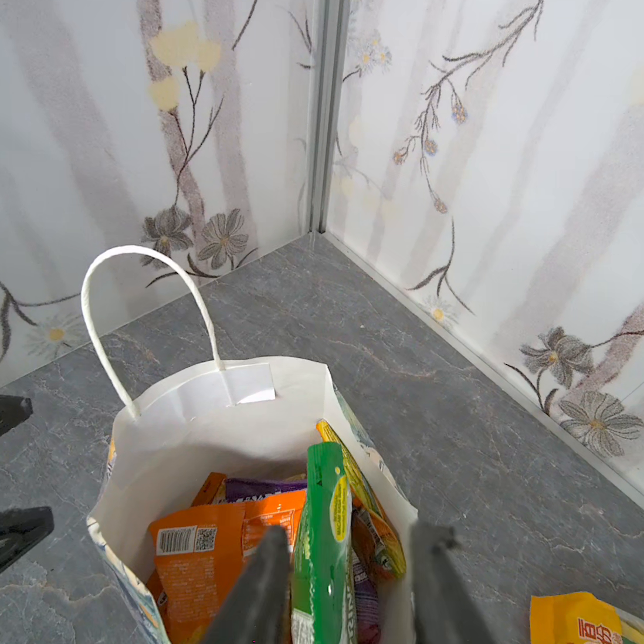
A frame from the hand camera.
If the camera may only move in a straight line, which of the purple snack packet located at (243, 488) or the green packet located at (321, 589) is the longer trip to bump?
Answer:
the purple snack packet
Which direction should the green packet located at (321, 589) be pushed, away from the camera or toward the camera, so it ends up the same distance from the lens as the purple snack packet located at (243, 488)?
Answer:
away from the camera
